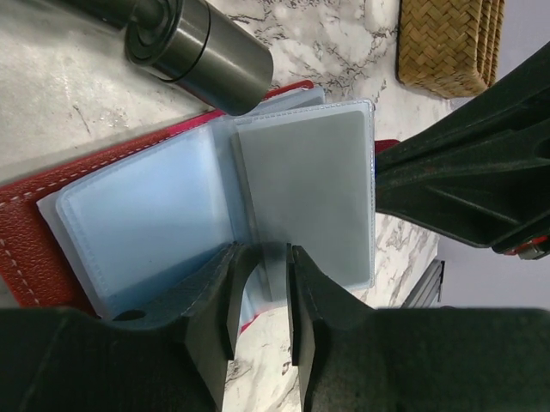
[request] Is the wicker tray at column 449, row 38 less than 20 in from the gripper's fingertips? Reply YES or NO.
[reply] YES.
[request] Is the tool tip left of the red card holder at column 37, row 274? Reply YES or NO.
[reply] NO.
